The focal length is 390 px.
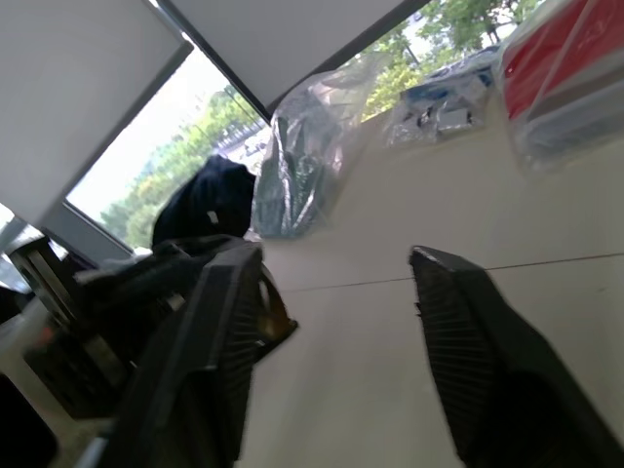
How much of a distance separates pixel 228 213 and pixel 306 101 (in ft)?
1.285

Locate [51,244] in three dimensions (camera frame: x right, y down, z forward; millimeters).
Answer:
(-89, 4, 132)

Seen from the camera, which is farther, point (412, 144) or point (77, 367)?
point (412, 144)

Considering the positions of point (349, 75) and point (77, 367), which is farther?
point (349, 75)

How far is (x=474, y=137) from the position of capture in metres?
0.413

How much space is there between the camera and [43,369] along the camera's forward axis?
0.123 m

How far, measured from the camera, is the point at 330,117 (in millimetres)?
563

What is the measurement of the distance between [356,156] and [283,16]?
0.301 m

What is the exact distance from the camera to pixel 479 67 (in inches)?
18.02

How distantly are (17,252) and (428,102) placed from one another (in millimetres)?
458

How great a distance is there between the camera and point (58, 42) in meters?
0.961

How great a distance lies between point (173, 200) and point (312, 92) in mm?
504

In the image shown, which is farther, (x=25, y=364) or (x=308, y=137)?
(x=308, y=137)

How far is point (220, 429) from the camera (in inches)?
2.54

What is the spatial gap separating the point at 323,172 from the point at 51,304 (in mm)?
467

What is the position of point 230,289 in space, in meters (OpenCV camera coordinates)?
(-0.014, 0.010, 0.072)

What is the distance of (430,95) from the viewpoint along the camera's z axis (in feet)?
1.554

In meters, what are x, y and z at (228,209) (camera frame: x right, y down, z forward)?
(-0.183, -0.057, 0.906)

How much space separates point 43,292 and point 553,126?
33.4cm

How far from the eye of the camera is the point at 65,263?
0.131 m

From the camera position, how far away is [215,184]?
92.8cm

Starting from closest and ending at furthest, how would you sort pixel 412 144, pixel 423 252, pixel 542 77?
1. pixel 423 252
2. pixel 542 77
3. pixel 412 144

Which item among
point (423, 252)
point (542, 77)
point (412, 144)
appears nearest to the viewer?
point (423, 252)
